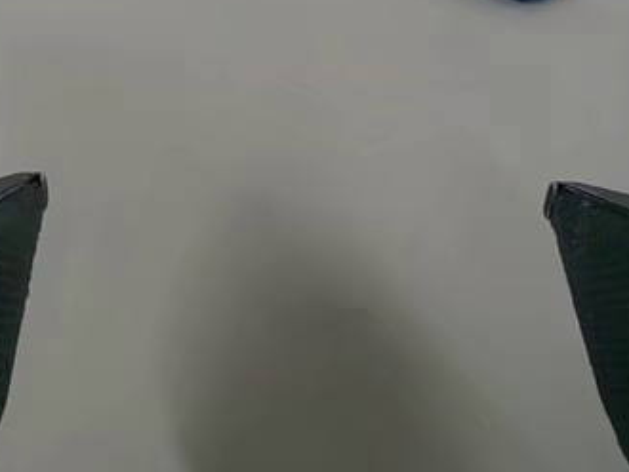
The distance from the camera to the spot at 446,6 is 166 mm.
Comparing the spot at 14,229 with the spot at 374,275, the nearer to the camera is the spot at 14,229.
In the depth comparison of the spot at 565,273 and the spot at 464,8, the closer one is the spot at 565,273.
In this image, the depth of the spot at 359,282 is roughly 116 mm.
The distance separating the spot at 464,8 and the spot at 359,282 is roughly 80 mm.
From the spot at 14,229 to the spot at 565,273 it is 69 mm.
